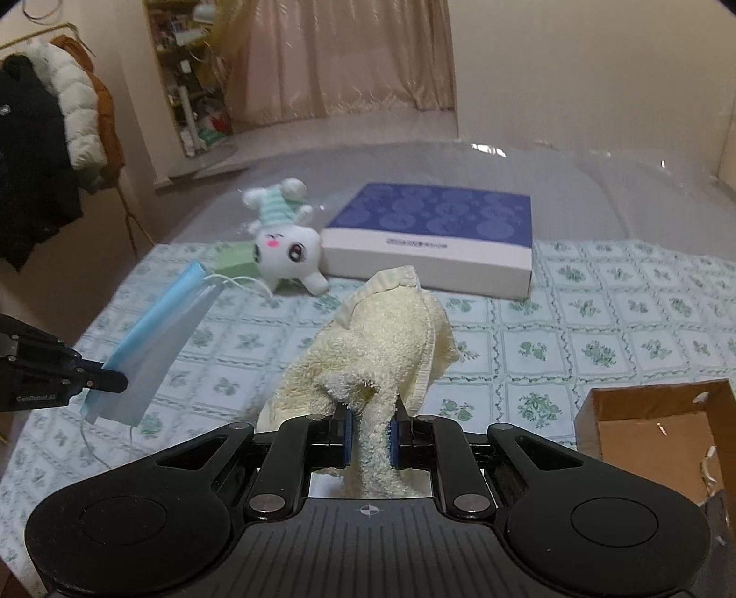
What's nearer the camera in this picture, point x=555, y=433 or the cream towel at pixel x=383, y=336?
the cream towel at pixel x=383, y=336

What depth would a depth sensor at the camera report for point x=524, y=133? A rough figure will do. Write numbers in words.
one hundred seven centimetres

Okay, how far behind point x=643, y=418 does point x=551, y=116 sit? A rough figure will do. Write numbers in words.
seventy centimetres

Can you tell me which is farther away, point x=175, y=120 or point x=510, y=76?
point x=175, y=120

How much distance separates the camera from point x=323, y=454? A rough figure will do. Write numbers in words.
nine centimetres

